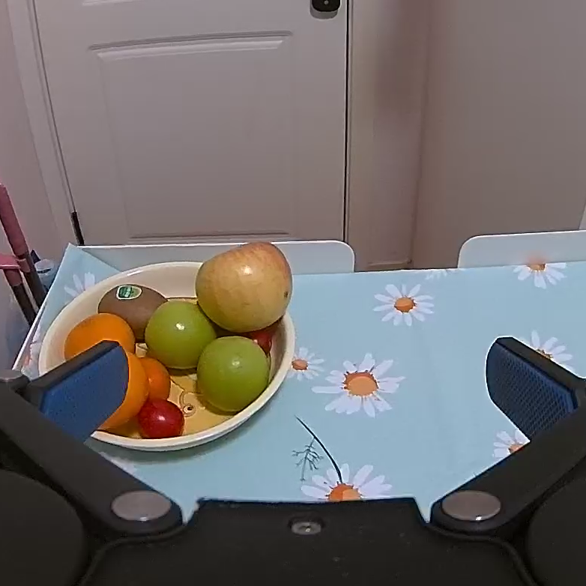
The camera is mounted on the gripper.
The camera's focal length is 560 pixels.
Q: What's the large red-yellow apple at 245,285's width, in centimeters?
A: 7 centimeters
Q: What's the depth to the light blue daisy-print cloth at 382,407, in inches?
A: 16 inches
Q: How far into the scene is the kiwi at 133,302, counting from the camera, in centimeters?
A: 44 centimeters
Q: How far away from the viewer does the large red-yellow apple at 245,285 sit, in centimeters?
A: 40 centimeters
